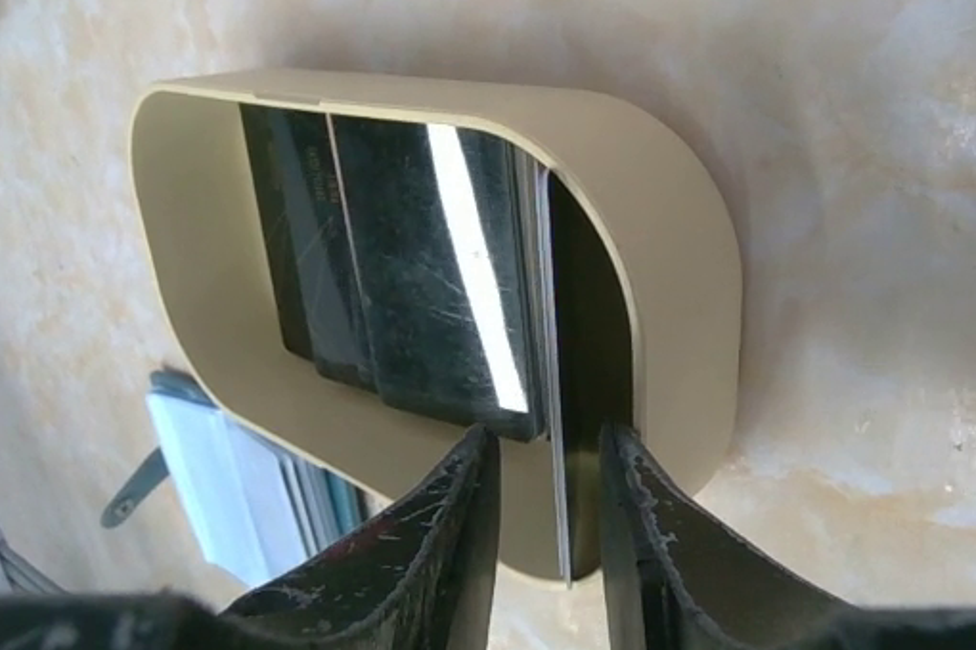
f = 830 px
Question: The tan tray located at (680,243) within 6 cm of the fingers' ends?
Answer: Yep.

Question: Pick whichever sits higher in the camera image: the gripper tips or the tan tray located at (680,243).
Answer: In the camera image, the tan tray located at (680,243) appears higher than the gripper tips.

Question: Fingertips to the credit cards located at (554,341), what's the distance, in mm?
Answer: It's 23 mm.

